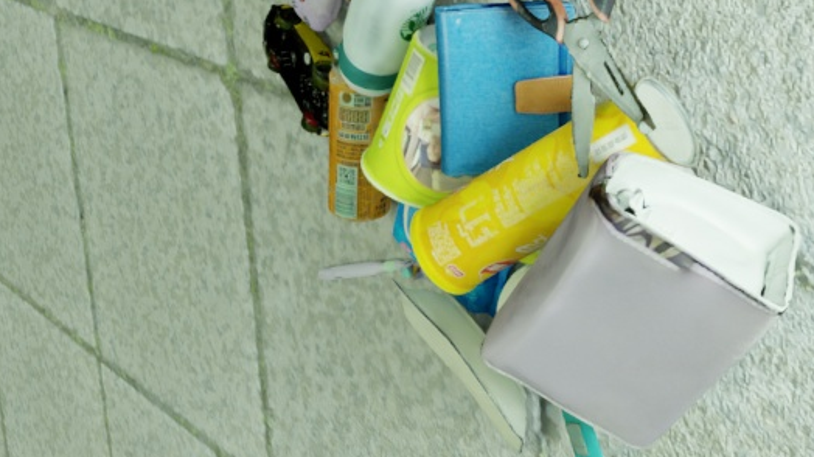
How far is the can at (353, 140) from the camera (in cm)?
128.4
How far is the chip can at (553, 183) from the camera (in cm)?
100.8
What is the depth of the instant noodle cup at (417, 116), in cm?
113.6
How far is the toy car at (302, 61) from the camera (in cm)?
135.1
